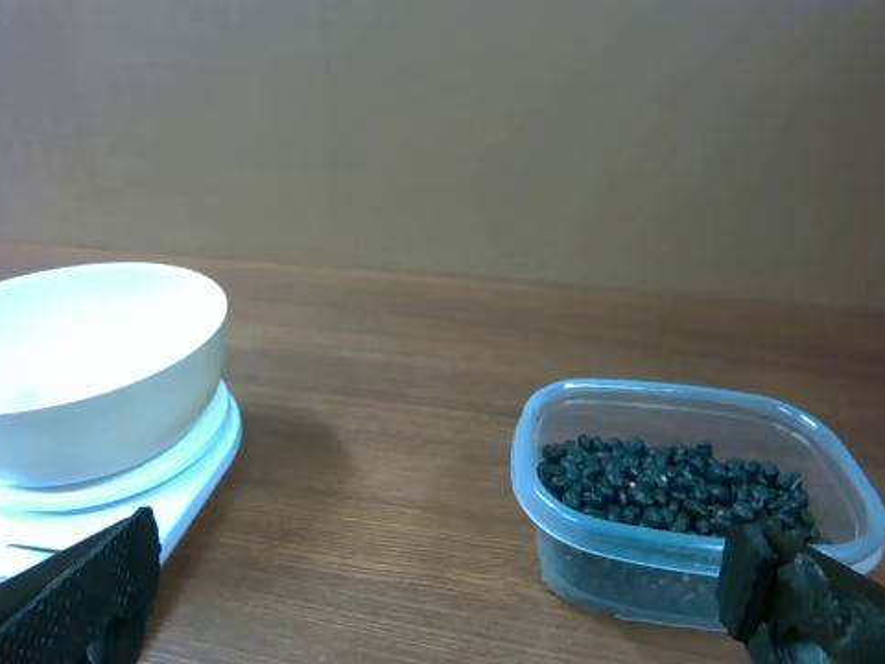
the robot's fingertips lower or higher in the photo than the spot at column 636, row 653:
Higher.
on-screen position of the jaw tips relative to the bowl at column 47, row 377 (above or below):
Below.
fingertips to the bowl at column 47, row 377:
37.9 cm.
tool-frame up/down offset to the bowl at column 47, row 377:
Down 11.1 cm.
